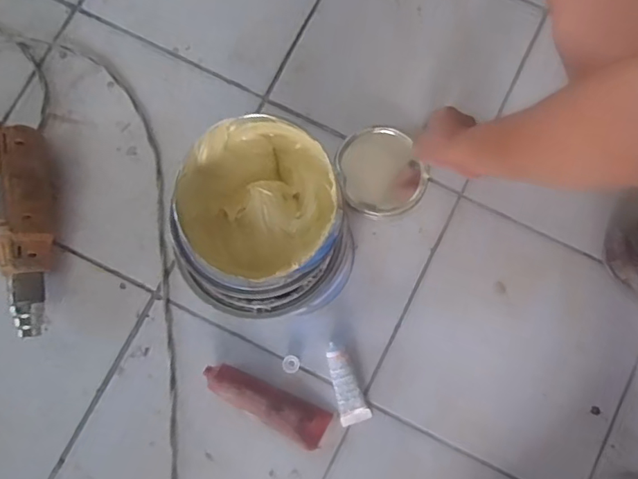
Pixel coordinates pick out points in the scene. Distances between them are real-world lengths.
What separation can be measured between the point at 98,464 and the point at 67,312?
198 mm

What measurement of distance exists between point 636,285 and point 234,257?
0.515m

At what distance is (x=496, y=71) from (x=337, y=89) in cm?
23.2

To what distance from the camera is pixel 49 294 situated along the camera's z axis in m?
0.730

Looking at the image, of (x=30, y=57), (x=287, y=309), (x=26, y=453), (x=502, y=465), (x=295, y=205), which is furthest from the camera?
(x=30, y=57)

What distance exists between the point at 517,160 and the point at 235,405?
45.1cm

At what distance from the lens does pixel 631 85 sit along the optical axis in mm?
323

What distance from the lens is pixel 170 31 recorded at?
77.3cm

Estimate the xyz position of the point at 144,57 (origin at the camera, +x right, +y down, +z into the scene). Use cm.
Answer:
(-24.6, -26.1, 76.7)

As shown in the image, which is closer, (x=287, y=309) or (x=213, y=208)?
(x=213, y=208)

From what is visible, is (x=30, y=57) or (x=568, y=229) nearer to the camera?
(x=568, y=229)

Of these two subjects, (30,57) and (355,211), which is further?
(30,57)

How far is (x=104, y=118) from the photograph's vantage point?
762mm

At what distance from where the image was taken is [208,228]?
44.0cm

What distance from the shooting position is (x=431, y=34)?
741 mm

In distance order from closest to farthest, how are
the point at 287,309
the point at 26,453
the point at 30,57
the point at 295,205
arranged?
the point at 295,205, the point at 287,309, the point at 26,453, the point at 30,57

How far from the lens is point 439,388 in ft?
2.195

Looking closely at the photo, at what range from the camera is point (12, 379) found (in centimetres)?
73.0

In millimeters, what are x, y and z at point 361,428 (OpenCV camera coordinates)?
(57, 240, 660)

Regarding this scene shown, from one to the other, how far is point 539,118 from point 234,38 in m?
0.501

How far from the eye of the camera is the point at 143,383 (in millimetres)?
701

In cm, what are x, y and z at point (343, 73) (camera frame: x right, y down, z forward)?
(3.8, -24.0, 74.1)

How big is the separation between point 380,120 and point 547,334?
0.374 meters
